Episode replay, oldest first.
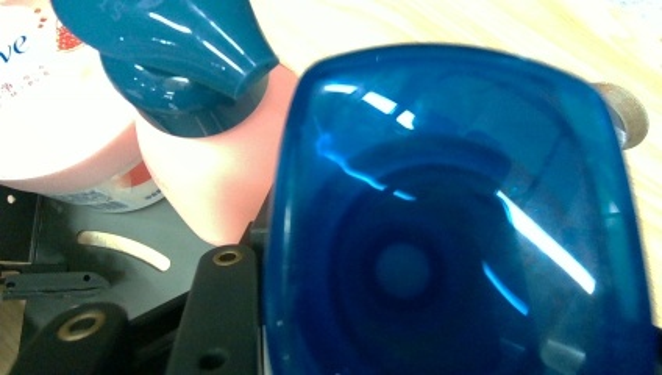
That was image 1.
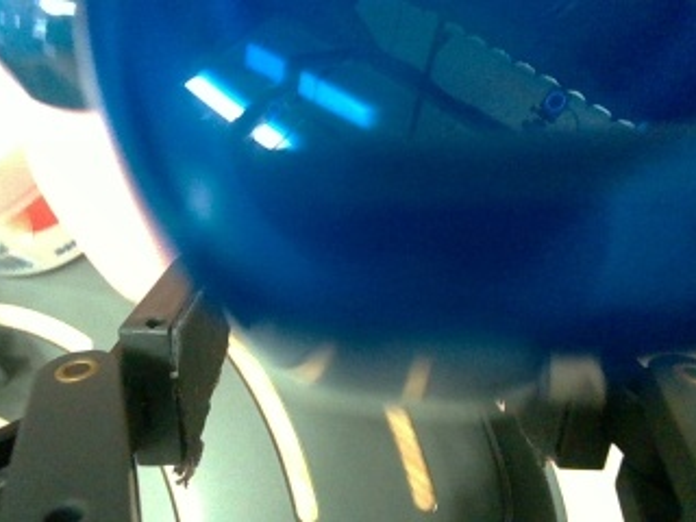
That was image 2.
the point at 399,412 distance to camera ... 17.1 centimeters
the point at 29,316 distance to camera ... 17.5 centimeters
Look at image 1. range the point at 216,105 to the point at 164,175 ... 4.0 centimeters
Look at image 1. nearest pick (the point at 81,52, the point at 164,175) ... the point at 164,175
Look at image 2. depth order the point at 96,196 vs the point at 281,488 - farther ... the point at 281,488
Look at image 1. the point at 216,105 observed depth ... 7.9 centimeters
